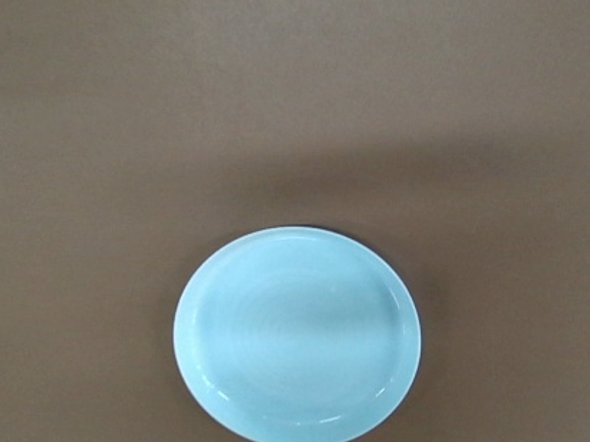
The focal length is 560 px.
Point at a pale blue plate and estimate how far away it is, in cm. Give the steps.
Pixel: (297, 325)
Edge pixels: (174, 337), (419, 337)
Size in pixels = 419 - 174 = 245 px
Actual size: about 18.6 cm
Depth = focal length * actual size / size in pixels = 560 * 18.6 / 245 = 42.5 cm
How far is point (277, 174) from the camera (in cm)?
38.6
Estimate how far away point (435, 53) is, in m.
0.352
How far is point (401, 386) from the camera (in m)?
0.432
